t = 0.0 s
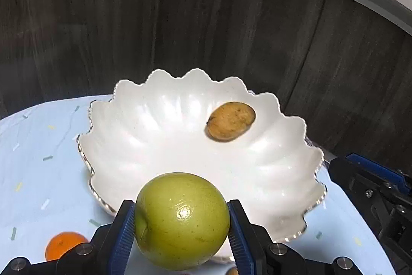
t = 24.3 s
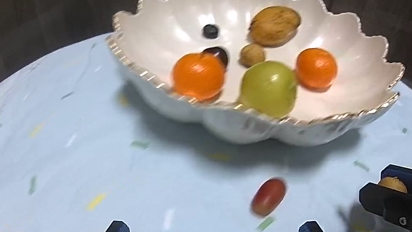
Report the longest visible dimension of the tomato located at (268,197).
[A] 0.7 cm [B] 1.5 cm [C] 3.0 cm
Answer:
[C] 3.0 cm
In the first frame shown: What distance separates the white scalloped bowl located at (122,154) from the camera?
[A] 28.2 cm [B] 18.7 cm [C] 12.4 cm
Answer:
[A] 28.2 cm
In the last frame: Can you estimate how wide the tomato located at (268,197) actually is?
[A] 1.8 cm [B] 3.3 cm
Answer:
[A] 1.8 cm
